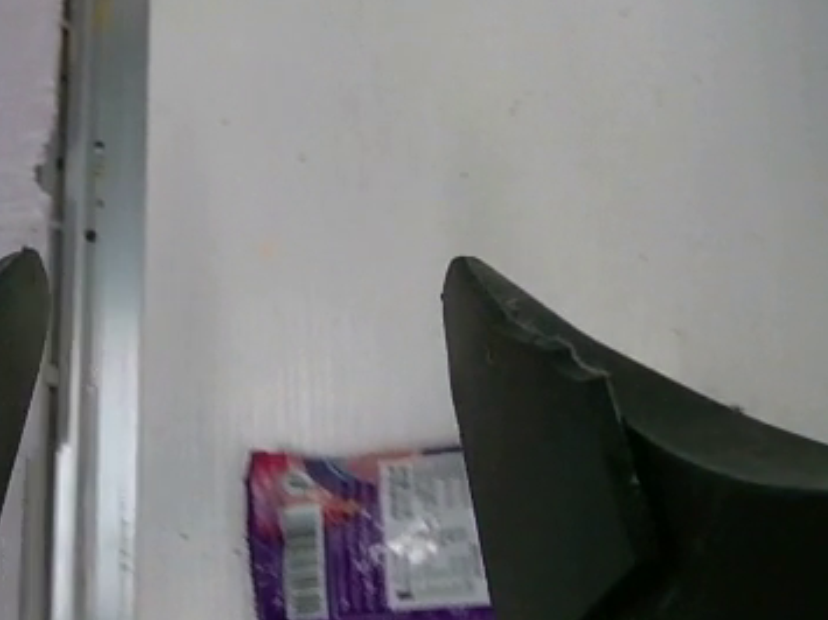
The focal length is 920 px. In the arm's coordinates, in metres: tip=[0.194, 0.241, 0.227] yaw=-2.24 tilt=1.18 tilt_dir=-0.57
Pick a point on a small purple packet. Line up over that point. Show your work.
Small purple packet: pixel (367, 569)
Spot straight below the gripper: (392, 374)
Error right in the picture ≈ -0.006 m
Error up in the picture ≈ -0.066 m
Picture right, in the arm's axes = (cos(yaw), sin(yaw)) = (cos(-2.24), sin(-2.24)) = (-0.620, -0.784)
Picture up, in the arm's axes = (-sin(yaw), cos(yaw)) = (0.784, -0.620)
Move = error right × picture right + error up × picture up = -0.006 × (-0.620, -0.784) + (-0.066) × (0.784, -0.620) = (-0.048, 0.046) m
New position = tip + move = (0.194, 0.241) + (-0.048, 0.046) = (0.146, 0.287) m
Distance to move = √((-0.048)² + 0.046²) = 0.066 m
Lined up before the move (within 0.02 m)? 0.066 ≥ 0.02, so no
